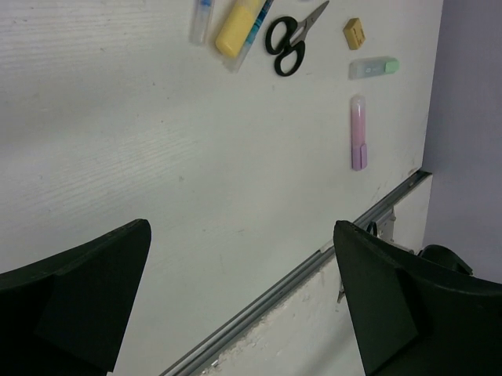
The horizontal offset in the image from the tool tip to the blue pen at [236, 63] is 0.010 meters left.
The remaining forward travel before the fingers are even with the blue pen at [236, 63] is 0.200 meters.
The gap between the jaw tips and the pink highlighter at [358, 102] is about 0.366 meters.
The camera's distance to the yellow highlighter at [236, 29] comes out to 0.267 meters.
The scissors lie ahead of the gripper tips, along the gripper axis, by 0.245 meters.
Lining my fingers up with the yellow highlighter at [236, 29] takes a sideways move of 0.009 meters left.
